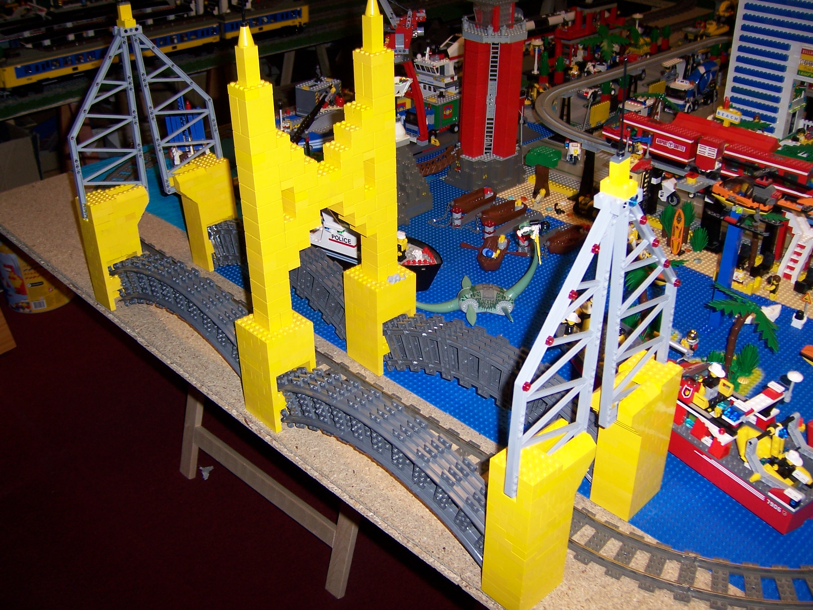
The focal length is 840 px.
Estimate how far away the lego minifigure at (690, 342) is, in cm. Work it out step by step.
Edge pixels: (697, 331), (683, 346)
Real size ≈ 2.7 cm
Size in the image = √((697 - 683)² + (346 - 331)²) = 21 px
Depth = focal length · real size / size in the image = 840 · 2.7 / 21 = 108.0 cm
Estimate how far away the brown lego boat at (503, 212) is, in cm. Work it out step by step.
Edge pixels: (480, 222), (525, 204)
Real size ≈ 8.4 cm
Size in the image = √((525 - 480)² + (222 - 204)²) = 48 px
Depth = focal length · real size / size in the image = 840 · 8.4 / 48 = 147.0 cm
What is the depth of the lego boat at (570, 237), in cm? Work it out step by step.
Edge pixels: (545, 246), (589, 227)
Real size ≈ 7.9 cm
Size in the image = √((589 - 545)² + (246 - 227)²) = 48 px
Depth = focal length · real size / size in the image = 840 · 7.9 / 48 = 138.2 cm
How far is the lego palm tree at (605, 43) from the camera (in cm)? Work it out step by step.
Edge pixels: (584, 39), (610, 60)
Real size ≈ 9.0 cm
Size in the image = √((610 - 584)² + (60 - 39)²) = 33 px
Depth = focal length · real size / size in the image = 840 · 9.0 / 33 = 229.1 cm
